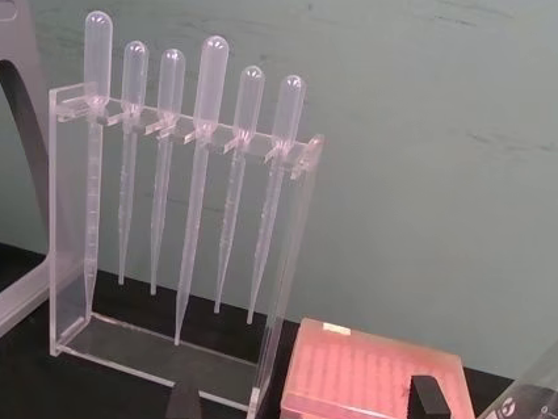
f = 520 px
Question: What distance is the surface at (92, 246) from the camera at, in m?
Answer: 0.350m

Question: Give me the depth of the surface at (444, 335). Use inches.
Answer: 30.3in

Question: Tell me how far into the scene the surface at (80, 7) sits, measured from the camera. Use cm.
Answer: 68.2cm

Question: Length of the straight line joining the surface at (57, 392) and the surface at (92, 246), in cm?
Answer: 9.9cm

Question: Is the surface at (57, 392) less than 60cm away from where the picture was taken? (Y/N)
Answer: Y

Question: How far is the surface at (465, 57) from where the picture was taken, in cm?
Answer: 61.6cm

